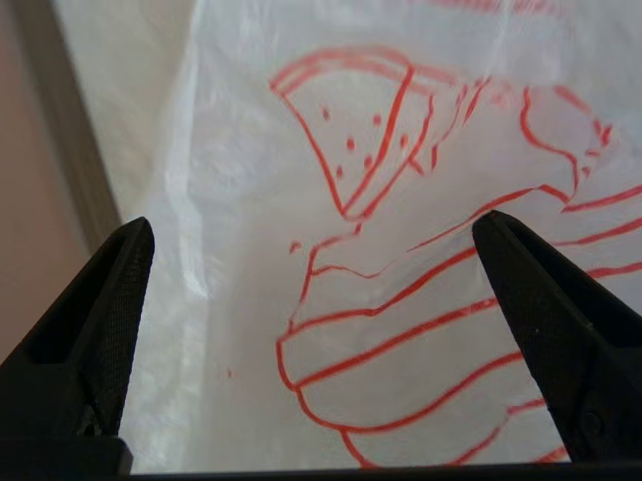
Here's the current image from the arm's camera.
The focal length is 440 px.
which is deeper pixel column 474, row 22 or pixel column 278, row 162 pixel column 278, row 162
Would you say pixel column 168, row 340 sits under 20 centimeters away from the camera? no
depth of pixel column 293, row 97
Measure in cm. No need to be exact. 26 centimeters
